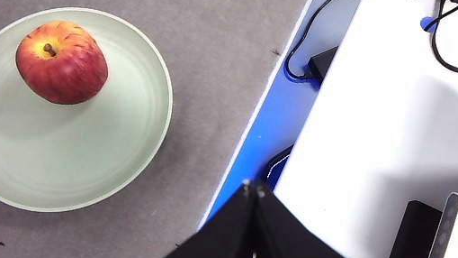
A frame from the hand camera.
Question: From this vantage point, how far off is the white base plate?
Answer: 42.8cm.

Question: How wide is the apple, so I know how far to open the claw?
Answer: 6.5cm.

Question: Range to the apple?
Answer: 33.2cm.

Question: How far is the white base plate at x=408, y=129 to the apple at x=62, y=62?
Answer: 33.6cm.

